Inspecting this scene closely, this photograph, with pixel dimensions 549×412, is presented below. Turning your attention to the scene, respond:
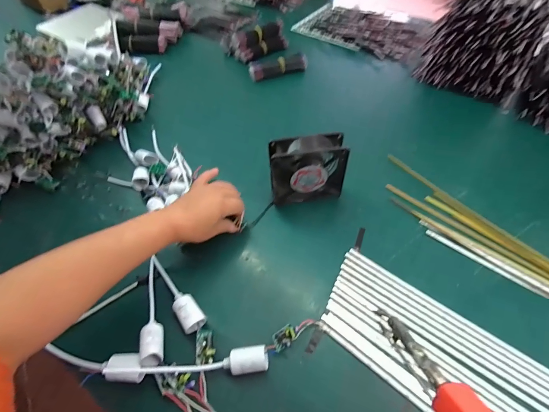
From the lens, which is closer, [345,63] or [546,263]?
[546,263]

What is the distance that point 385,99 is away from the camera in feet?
2.570

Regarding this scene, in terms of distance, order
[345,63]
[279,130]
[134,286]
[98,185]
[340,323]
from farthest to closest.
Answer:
[345,63] > [279,130] > [98,185] > [134,286] > [340,323]

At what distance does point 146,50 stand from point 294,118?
0.517m

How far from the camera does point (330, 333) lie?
1.317 ft

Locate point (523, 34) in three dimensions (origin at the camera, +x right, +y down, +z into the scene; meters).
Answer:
(0.503, -0.346, 0.613)

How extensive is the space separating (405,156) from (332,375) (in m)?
0.542

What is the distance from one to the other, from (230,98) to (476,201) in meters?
0.592

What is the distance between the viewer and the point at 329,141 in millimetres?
468

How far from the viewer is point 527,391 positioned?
1.159 feet

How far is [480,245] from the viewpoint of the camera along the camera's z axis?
1.536 ft

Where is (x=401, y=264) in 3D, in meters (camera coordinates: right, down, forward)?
(0.195, 0.089, 0.467)

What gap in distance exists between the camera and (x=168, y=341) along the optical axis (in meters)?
0.394

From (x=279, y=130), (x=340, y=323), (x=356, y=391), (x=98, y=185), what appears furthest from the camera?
(x=279, y=130)

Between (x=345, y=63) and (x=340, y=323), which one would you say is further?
(x=345, y=63)

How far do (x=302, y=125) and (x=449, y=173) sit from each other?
1.198 ft

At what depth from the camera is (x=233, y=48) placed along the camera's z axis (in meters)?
0.862

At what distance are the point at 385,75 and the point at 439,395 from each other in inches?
30.78

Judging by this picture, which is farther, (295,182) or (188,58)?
(188,58)

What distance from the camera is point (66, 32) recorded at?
1.098 metres

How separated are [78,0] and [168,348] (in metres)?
1.459

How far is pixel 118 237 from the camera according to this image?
0.362 metres

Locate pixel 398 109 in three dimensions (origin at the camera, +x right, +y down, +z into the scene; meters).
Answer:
(0.312, -0.241, 0.763)
